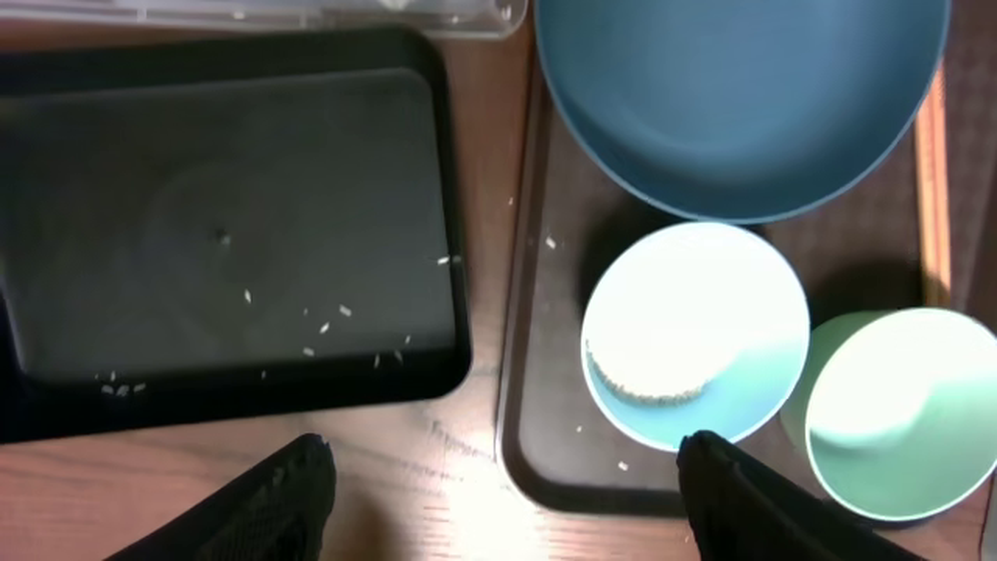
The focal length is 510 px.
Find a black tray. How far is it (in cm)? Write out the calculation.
Location: (229, 208)
Edges: (206, 43), (237, 414)
Size in the image = √((237 − 206)² + (414 − 43)²) = 372 px
True size ≈ 20.2 cm
Distance = focal length × true size ÷ size in the image = 510 × 20.2 ÷ 372 = 27.7 cm
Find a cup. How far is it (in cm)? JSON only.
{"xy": [888, 415], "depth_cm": 31.1}
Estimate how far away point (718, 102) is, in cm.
28.4
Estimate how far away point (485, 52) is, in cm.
27.9
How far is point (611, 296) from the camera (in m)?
0.28
